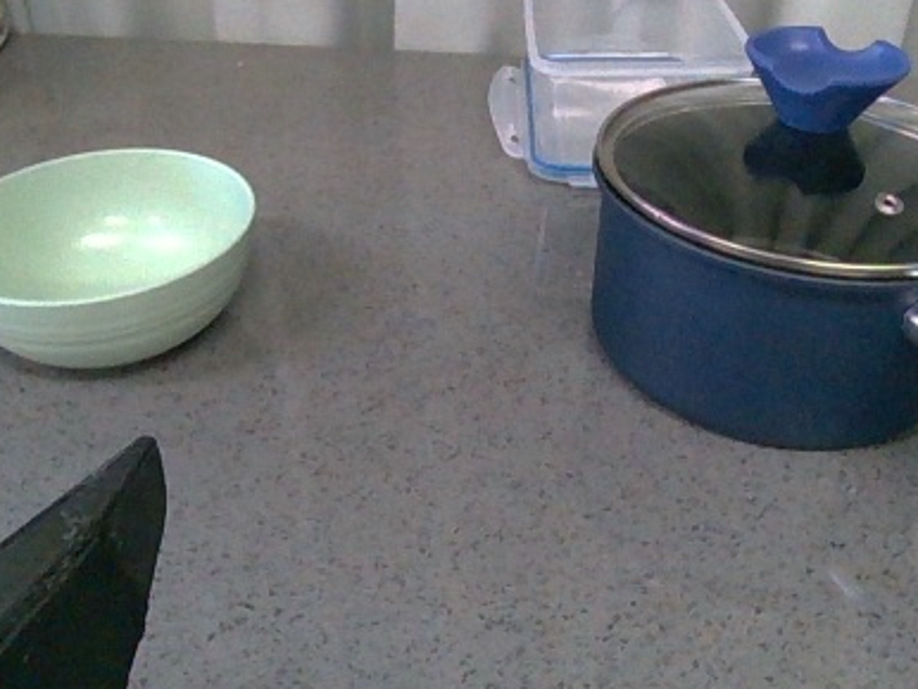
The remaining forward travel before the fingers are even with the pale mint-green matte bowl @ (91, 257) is 32 cm.
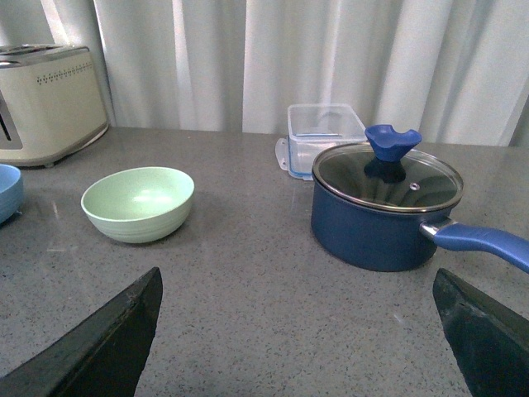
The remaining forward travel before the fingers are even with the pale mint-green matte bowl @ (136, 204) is 32 cm.
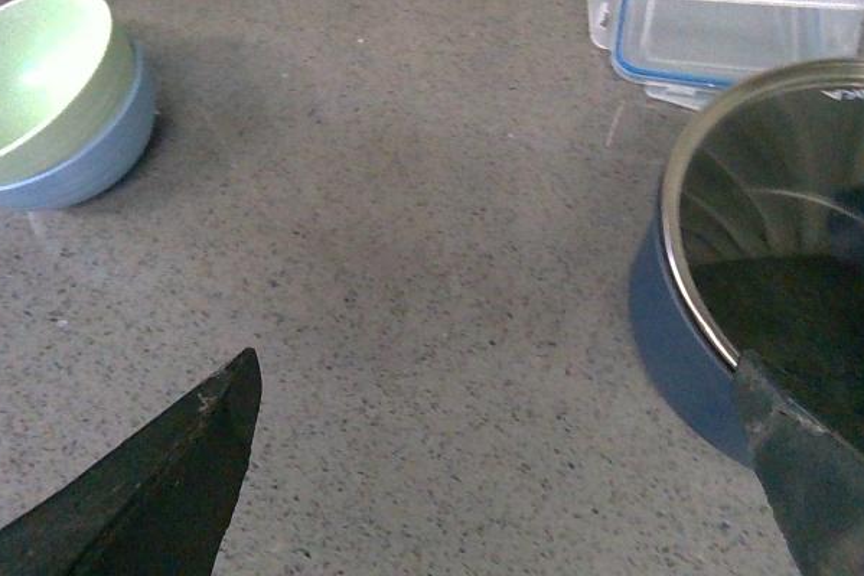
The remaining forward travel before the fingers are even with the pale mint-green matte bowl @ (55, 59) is 30 cm.
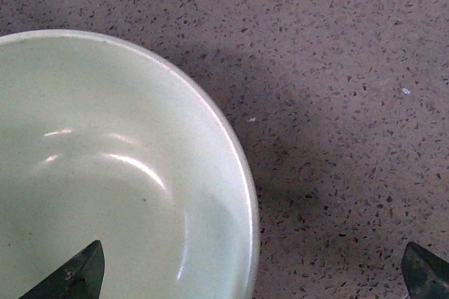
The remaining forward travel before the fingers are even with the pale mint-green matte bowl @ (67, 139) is 7 cm.
